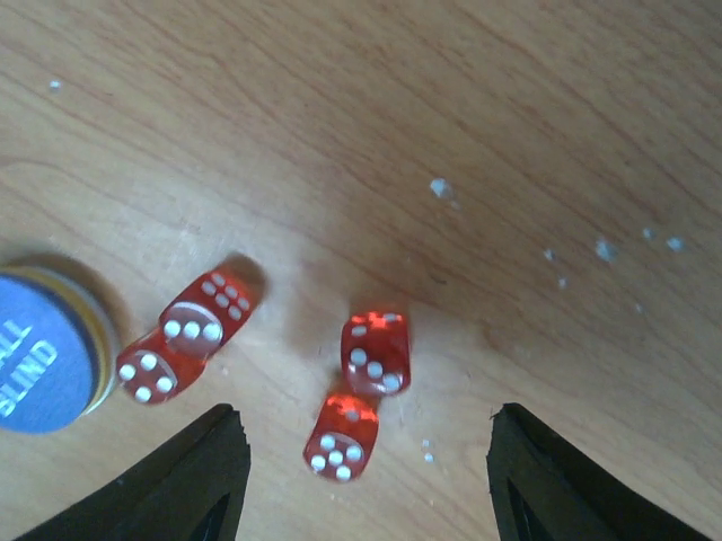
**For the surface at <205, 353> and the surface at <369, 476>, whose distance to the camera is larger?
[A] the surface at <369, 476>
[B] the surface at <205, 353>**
A

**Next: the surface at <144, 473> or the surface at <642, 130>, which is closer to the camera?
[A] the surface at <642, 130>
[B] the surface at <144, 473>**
B

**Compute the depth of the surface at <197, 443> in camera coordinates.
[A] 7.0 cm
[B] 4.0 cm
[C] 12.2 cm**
A

